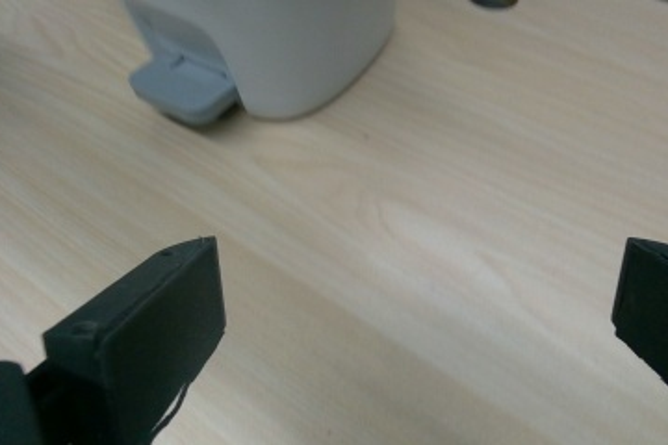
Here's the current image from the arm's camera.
Looking at this picture, how long is the grey foot pedal at (188,88), in cm? Reply in plain English.
Answer:
I'd guess 6.7 centimetres.
What's the distance from my viewpoint to the grey foot pedal at (188,88), in cm? Reply in plain English.
Answer:
26.5 centimetres, roughly.
